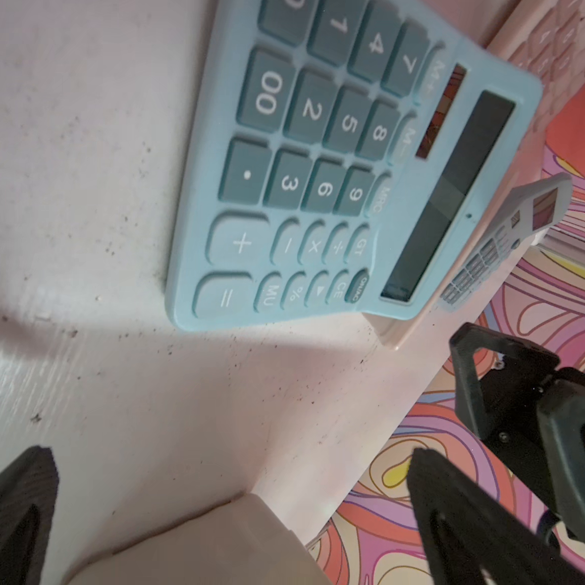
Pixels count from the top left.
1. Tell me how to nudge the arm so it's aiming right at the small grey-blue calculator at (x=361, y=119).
1.5 in right; 3.2 in up
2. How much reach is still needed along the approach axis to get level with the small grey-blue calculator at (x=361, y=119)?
2.5 in
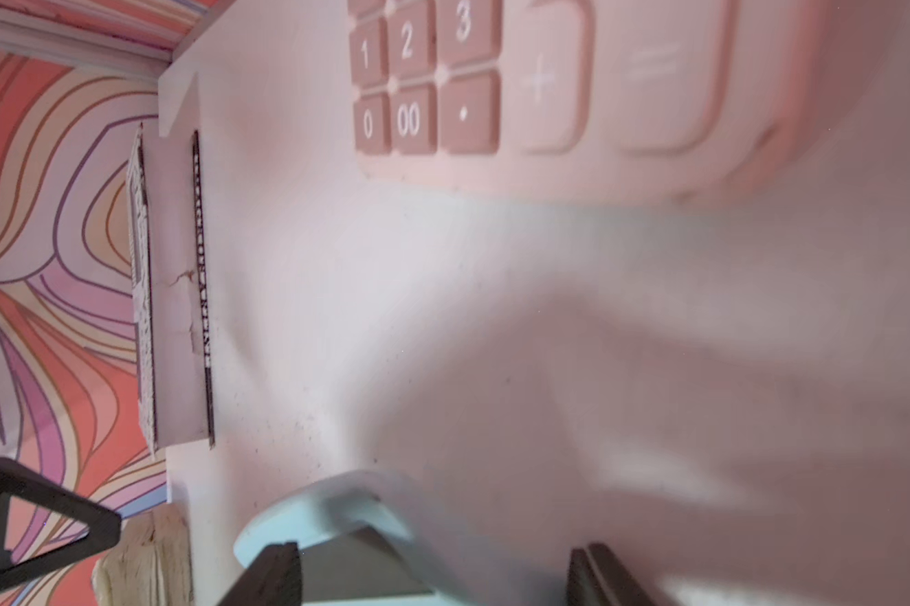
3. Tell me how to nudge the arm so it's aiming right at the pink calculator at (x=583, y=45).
0.9 in right; 3.6 in up
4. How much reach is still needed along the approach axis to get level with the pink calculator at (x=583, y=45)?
1.1 in
